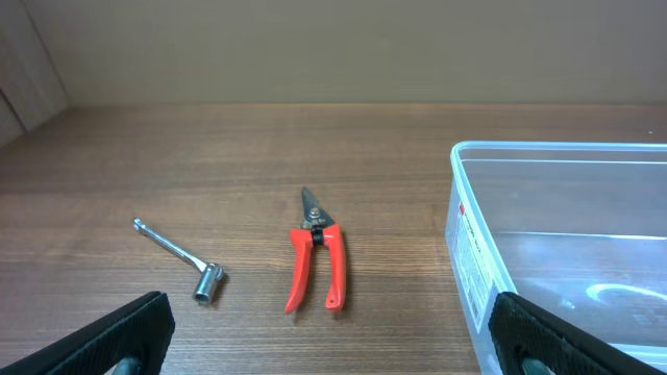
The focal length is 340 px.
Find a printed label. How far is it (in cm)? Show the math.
Location: (469, 238)
Edges: (459, 204), (483, 312)
Span in pixels = sqrt((483 - 459)^2 + (312 - 204)^2) = 111 px
True span ≈ 7.4 cm
Distance = focal length * true span / span in pixels = 340 * 7.4 / 111 = 22.7 cm
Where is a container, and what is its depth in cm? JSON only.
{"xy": [557, 230], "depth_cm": 33.2}
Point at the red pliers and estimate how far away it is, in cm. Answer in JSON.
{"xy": [320, 232], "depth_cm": 33.8}
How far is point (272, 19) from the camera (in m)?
0.55
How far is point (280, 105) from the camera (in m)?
0.62
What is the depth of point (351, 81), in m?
0.60
